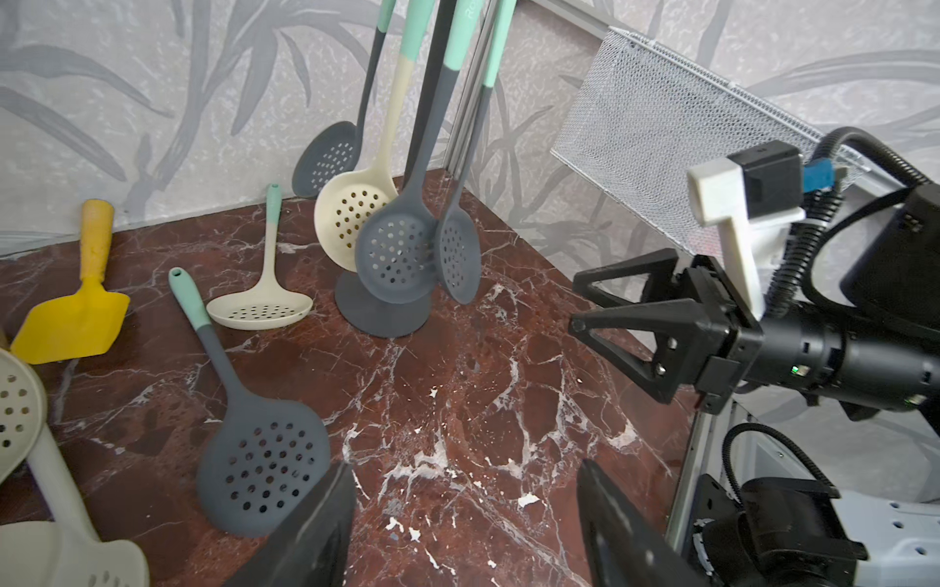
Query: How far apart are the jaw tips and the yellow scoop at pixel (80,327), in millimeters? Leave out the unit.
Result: 436
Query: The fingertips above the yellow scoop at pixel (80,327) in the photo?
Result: no
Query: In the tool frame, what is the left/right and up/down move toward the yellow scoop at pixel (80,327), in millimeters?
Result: left 375; down 84
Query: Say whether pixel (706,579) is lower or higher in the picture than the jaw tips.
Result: lower
